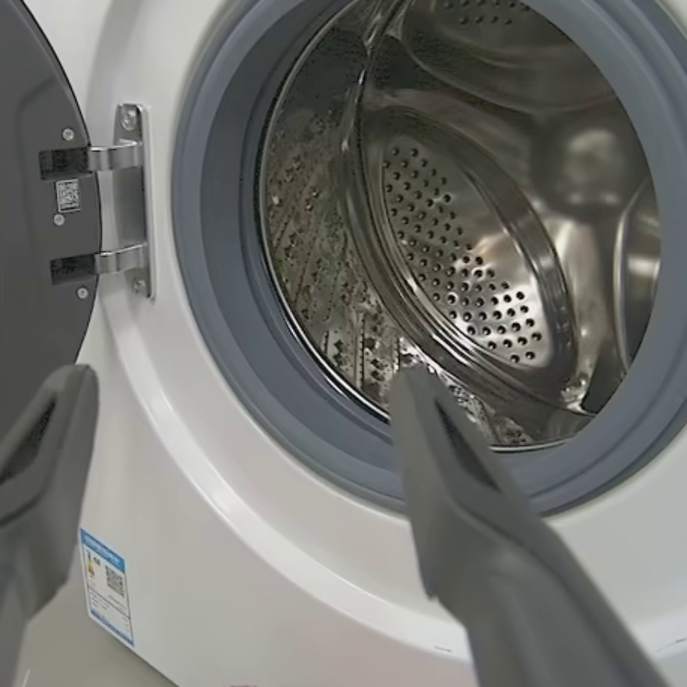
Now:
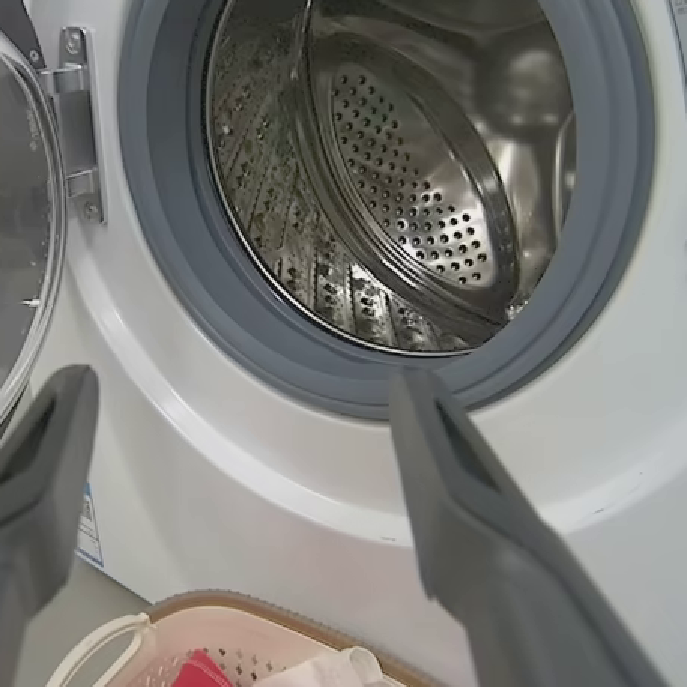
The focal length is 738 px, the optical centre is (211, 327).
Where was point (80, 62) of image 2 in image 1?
[135, 139]
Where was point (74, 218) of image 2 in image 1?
[120, 292]
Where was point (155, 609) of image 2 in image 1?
out of view
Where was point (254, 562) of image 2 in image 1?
[294, 658]
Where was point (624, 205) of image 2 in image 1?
out of view
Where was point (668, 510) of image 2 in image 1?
out of view
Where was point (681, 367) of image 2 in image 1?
out of view
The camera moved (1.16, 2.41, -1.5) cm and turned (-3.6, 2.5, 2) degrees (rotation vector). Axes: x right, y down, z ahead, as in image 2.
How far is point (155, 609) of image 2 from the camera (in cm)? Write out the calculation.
In image 1: out of view, so can't triangulate
Depth by eye ≈ 54.0 cm
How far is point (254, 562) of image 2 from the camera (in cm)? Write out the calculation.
In image 1: (294, 658)
Lens distortion: small
Without the rotation = (294, 658) rotated by (3.6, -2.5, -2) degrees = (270, 600)
Parallax in y = 600 − 562 = 38 px
Pixels from centre = 600 − 327 = 273 px
Depth = (focal length × move down − pixels from centre × move ahead) ÷ parallax = (738 × 2.41 − 273 × (-1.5)) ÷ 38 = (1778.58 − (-409.5)) ÷ 38 = 2188.08 ÷ 38 = 57.6 cm
